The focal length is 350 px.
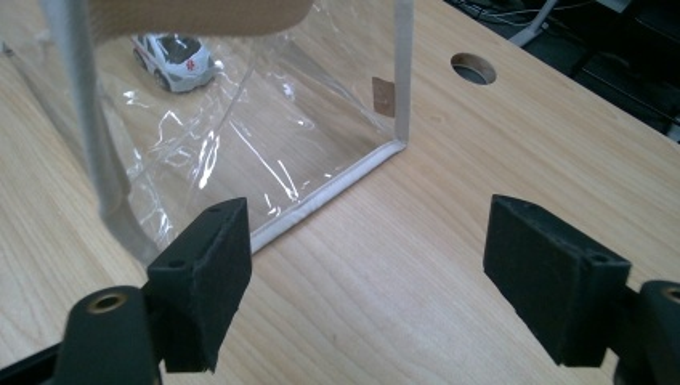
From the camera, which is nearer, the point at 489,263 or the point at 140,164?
the point at 489,263

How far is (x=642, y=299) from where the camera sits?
62 millimetres

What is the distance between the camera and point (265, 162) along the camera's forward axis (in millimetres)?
247

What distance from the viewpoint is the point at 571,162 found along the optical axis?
30.5cm

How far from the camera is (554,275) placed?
7.3cm

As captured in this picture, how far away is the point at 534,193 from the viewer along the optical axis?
27.9 cm

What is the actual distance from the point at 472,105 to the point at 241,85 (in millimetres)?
206

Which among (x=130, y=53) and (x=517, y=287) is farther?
(x=130, y=53)

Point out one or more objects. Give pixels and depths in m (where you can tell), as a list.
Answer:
- car (172, 55): 0.250 m
- clear plastic bag (241, 143)

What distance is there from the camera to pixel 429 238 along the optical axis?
239mm

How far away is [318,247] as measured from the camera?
8.70 inches

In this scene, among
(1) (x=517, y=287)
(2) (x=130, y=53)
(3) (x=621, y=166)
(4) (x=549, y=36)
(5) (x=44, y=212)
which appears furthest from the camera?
(4) (x=549, y=36)

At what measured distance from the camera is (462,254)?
9.34 inches

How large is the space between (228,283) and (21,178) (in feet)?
0.695

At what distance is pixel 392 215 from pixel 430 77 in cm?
16.2

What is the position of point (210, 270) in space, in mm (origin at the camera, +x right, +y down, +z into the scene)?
(-26, 16, 71)

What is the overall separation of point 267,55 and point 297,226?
0.551 feet

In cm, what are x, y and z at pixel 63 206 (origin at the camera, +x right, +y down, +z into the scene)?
(-16.4, 0.7, 20.5)
